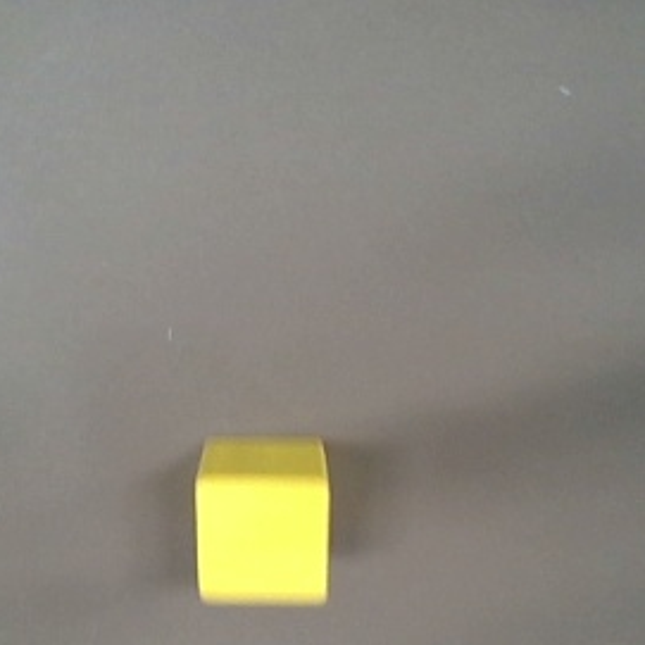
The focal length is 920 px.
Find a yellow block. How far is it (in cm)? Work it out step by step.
Location: (262, 489)
Opposite edges: (262, 439), (262, 603)
Span in pixels = 603 − 439 = 164 px
Real span ≈ 6.8 cm
Distance from the camera = focal length × real span / span in pixels = 920 × 6.8 / 164 = 38.1 cm
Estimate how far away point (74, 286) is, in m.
0.367
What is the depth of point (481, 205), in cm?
35.4
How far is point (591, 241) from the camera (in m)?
0.358
